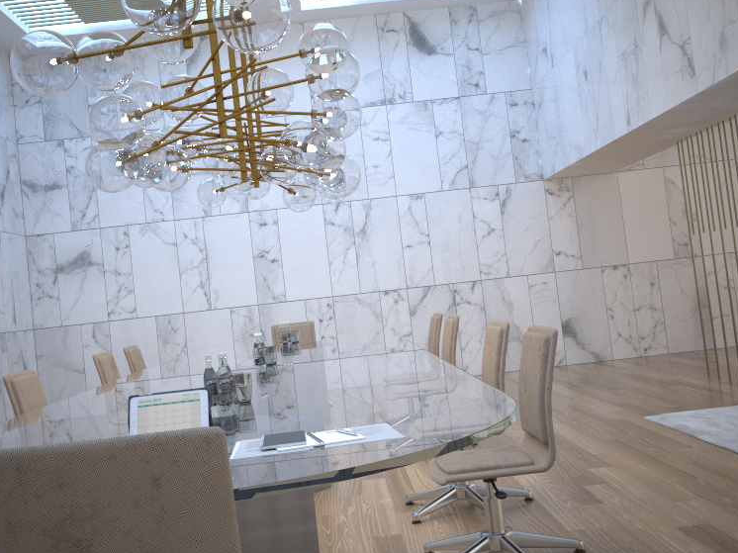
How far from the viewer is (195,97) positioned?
5143 mm

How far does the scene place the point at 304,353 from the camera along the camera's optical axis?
6617 mm

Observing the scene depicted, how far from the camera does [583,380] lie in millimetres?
10031

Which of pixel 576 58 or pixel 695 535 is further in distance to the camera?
pixel 576 58

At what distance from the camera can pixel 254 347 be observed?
578 centimetres

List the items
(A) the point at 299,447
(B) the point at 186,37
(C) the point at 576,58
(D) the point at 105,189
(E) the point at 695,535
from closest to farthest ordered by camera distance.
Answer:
(A) the point at 299,447 < (B) the point at 186,37 < (E) the point at 695,535 < (D) the point at 105,189 < (C) the point at 576,58

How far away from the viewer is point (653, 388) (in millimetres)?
8797

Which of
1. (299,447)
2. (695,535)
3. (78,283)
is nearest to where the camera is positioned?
(299,447)

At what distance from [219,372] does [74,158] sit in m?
8.95

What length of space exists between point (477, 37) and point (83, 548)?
36.1 feet

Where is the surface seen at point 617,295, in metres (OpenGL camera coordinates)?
(3.33, -0.25, -11.89)

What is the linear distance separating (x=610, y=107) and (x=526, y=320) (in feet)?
12.2

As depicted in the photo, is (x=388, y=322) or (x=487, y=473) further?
(x=388, y=322)

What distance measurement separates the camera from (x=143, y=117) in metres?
4.30

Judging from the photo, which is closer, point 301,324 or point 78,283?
point 301,324

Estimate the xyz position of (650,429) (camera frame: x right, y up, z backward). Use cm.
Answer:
(208, -113, -662)

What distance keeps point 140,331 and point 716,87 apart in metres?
7.80

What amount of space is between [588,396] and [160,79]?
6942 millimetres

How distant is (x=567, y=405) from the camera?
828 cm

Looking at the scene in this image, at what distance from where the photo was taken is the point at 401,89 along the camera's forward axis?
11841 millimetres

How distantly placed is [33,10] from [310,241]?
177 inches

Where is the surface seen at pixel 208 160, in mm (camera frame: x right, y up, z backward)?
(-1124, 809, -6071)

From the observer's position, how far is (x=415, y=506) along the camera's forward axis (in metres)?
5.05
